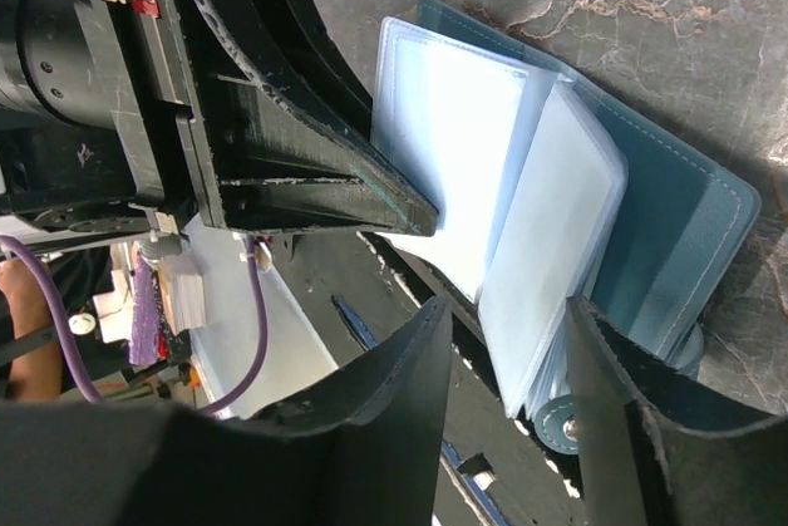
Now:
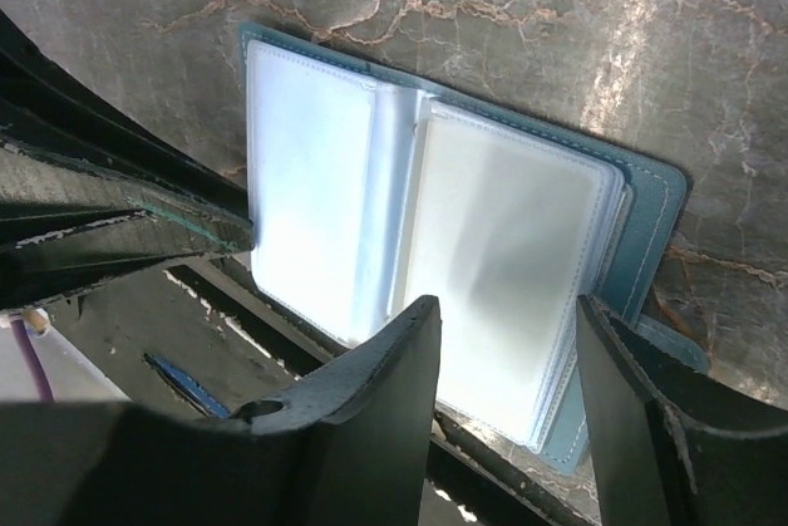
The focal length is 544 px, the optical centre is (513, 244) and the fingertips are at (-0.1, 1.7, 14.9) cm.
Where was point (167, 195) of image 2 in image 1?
[379, 170]
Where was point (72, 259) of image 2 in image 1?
[296, 203]
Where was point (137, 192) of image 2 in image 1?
[358, 162]
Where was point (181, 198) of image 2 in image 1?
[388, 176]
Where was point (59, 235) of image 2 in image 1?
[293, 182]
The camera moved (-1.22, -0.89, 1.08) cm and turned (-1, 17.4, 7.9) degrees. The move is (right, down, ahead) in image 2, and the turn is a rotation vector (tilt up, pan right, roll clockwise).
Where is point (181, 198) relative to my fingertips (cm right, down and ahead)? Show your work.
In image 1: (388, 176)
Lens distortion: small
Without the rotation = (388, 176) rotated by (1, -17.4, -7.9) degrees = (184, 189)
Disparity in y = 189 - 198 = -9 px, too small to triangulate
Estimated depth ~ 17.9 cm
Right of the camera = (x - centre x) * depth / focal length = (181 - 513) * 17.9 / 544 = -10.9 cm
Down from the camera = (y - centre y) * depth / focal length = (198 - 244) * 17.9 / 544 = -1.5 cm
Offset = (right, down, depth) - fingertips = (-10.9, -1.5, 17.9) - (-0.1, 1.7, 14.9) = (-10.8, -3.2, 3.0) cm
If I closed now, would that point be between the fingertips? no
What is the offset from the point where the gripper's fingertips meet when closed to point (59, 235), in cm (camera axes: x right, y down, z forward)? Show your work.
In image 1: (293, 182)
Lens distortion: small
Without the rotation = (293, 182) rotated by (1, -17.4, -7.9) degrees = (56, 209)
Disparity in y = 209 - 235 = -26 px
Pixels from centre = 209 - 244 = -35 px
Depth = (focal length * move down - pixels from centre * move ahead) / disparity = (544 * (-0.89) - (-35) * 1.08) / (-26) = (-484.16 - (-37.8)) / (-26) = -446.36 / (-26) = 17.2 cm
Right of the camera = (x - centre x) * depth / focal length = (59 - 513) * 17.2 / 544 = -14.4 cm
Down from the camera = (y - centre y) * depth / focal length = (235 - 244) * 17.2 / 544 = -0.3 cm
Offset = (right, down, depth) - fingertips = (-14.4, -0.3, 17.2) - (-0.1, 1.7, 14.9) = (-14.3, -2.0, 2.3) cm
If I closed now, would that point be between the fingertips? no
